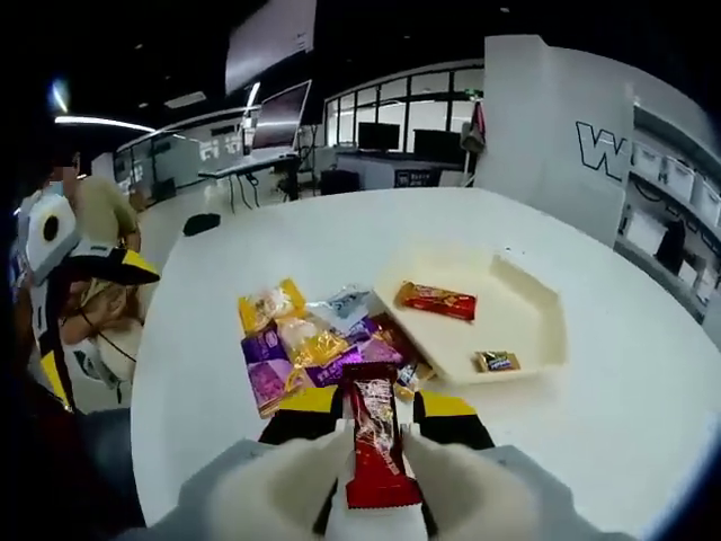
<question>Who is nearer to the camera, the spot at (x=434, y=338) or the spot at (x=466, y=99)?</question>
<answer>spot at (x=434, y=338)</answer>
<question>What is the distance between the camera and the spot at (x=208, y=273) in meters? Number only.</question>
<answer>0.29</answer>
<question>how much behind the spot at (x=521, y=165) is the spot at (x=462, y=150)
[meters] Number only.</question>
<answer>0.49</answer>
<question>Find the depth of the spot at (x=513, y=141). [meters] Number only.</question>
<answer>1.82</answer>
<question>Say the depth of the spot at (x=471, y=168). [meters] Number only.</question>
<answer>2.31</answer>
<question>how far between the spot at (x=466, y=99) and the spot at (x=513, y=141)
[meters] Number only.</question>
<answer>1.42</answer>
